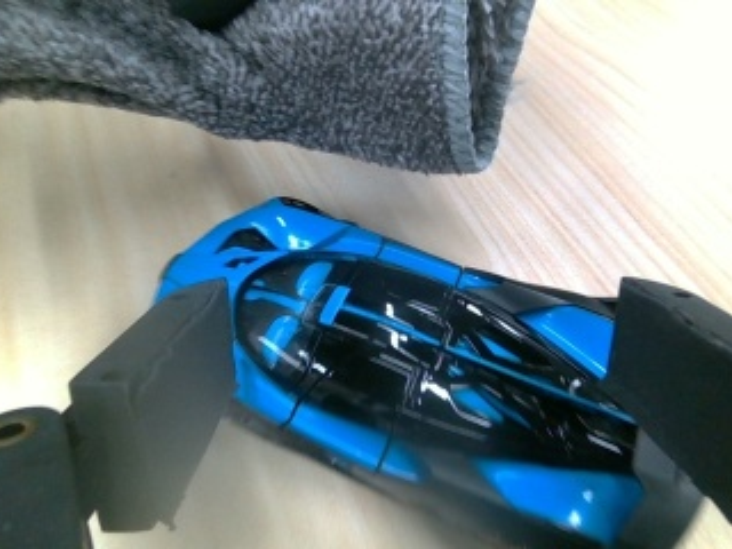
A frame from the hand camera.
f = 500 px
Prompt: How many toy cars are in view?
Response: Just one.

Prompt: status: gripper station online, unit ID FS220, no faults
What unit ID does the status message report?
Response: FS220

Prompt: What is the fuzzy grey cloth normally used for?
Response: It is normally used for wiping or drying things.

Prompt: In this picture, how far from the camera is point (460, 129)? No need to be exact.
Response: 113 mm.

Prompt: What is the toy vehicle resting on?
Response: It is resting on a light wood-grain surface.

